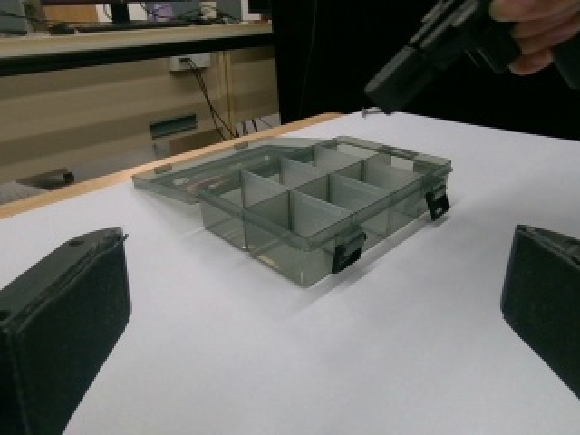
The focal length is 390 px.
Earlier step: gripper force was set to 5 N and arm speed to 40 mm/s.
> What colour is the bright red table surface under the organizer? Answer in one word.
White
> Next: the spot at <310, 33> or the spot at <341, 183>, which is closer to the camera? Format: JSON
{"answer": "spot at <341, 183>"}
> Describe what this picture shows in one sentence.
An open, translucent compartment organizer sits on a table between two dark gripper fingers, while a hand holds a black tool gripping a small screw-like item at the upper right.
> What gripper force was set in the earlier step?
It was 5 N
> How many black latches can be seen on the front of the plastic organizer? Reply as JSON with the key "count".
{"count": 2}
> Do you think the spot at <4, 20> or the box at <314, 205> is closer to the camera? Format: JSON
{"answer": "box at <314, 205>"}
